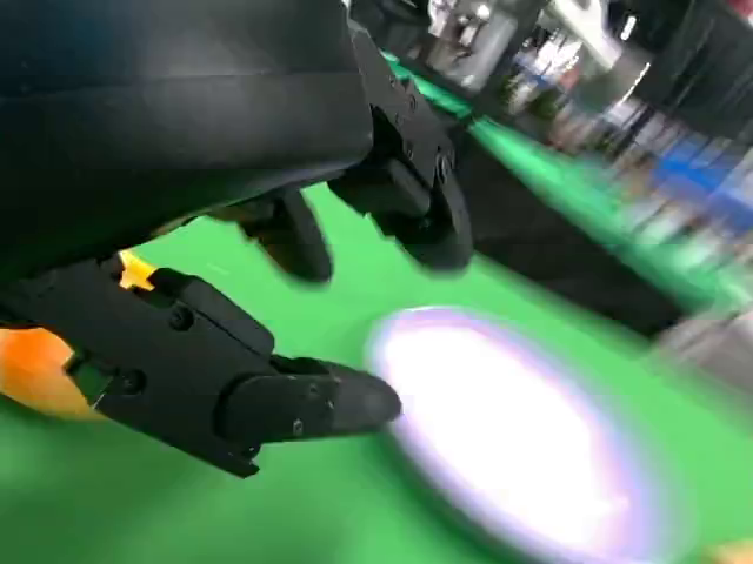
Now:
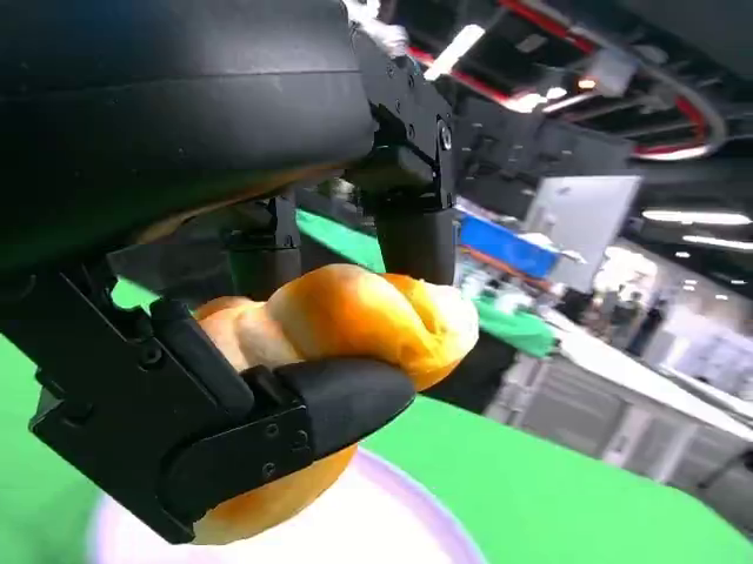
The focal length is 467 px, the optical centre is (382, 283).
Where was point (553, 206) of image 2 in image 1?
out of view
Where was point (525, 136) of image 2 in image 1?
out of view
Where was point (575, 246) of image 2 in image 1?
out of view
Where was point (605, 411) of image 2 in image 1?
out of view
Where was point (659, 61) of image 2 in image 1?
out of view
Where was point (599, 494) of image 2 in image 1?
out of view
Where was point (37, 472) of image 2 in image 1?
[328, 314]
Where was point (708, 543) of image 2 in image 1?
out of view
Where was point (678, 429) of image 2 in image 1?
out of view
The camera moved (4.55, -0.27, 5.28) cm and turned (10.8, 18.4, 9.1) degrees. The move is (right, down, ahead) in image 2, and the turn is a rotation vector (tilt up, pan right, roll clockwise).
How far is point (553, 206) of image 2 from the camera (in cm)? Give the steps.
Match in image 1: out of view, so can't triangulate
Depth ≈ 156.6 cm
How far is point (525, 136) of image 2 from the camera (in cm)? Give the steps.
Match in image 1: out of view, so can't triangulate
Depth ≈ 223.7 cm
